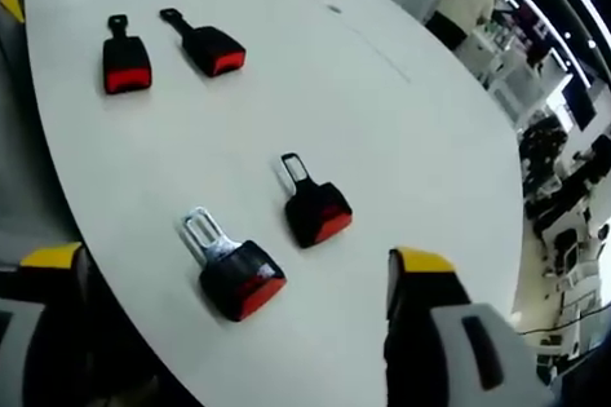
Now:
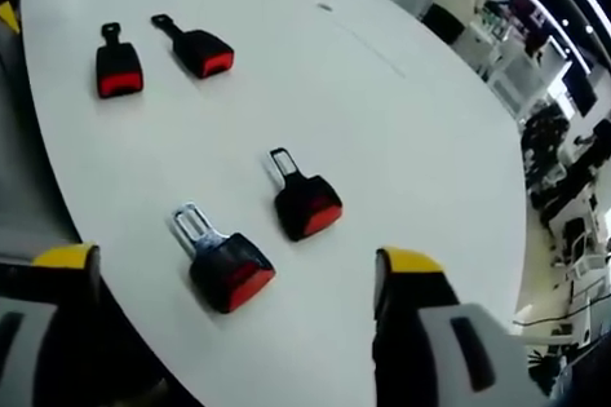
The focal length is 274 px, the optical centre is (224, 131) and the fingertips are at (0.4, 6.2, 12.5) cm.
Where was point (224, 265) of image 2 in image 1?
[235, 273]
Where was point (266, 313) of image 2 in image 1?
[276, 320]
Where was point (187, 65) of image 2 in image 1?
[197, 62]
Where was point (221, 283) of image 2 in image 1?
[232, 292]
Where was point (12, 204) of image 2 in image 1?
[12, 207]
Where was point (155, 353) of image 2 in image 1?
[163, 361]
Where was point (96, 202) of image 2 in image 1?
[101, 205]
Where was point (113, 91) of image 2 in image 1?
[119, 86]
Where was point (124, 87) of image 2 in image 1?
[132, 83]
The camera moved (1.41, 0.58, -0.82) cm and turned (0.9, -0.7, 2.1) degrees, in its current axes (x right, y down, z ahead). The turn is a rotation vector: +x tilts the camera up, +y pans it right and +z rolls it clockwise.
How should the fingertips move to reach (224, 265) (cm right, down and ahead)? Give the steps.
Same point in image 1: (235, 273)
Lens distortion: too large to triangulate
Estimated depth ≈ 17.2 cm
Right of the camera ≈ 0.0 cm
Down from the camera ≈ 9.2 cm
Offset = (right, down, depth) − fingertips = (0.0, 9.2, 17.2) − (0.4, 6.2, 12.5) = (-0.4, 3.0, 4.7) cm
If I closed now, would that point be between the fingertips? no
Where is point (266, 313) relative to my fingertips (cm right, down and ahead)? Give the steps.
Same point in image 1: (276, 320)
Lens distortion: too large to triangulate
Estimated depth ≈ 17.8 cm
Right of the camera ≈ 3.3 cm
Down from the camera ≈ 14.2 cm
Offset = (right, down, depth) − fingertips = (3.3, 14.2, 17.8) − (0.4, 6.2, 12.5) = (2.9, 8.0, 5.3) cm
If I closed now, would that point be between the fingertips? no
